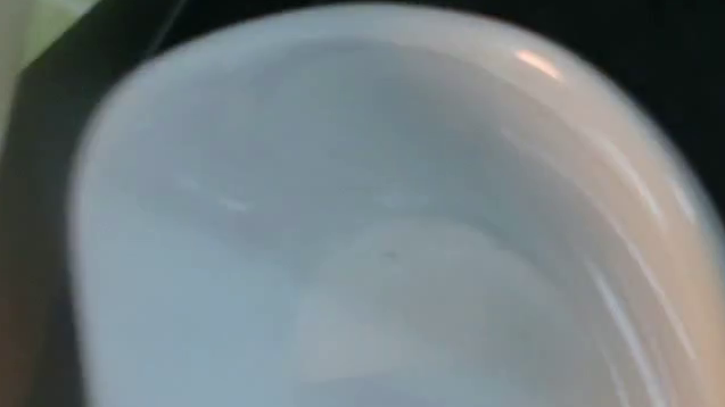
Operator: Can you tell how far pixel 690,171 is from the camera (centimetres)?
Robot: 13.5 cm
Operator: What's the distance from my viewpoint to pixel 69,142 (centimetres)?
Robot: 18.3 cm
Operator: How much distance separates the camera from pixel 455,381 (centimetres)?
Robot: 16.2 cm
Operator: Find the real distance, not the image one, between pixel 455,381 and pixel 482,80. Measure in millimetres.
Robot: 50 mm
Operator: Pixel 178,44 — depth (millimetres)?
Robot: 182 mm
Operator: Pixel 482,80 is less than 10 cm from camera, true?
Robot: No
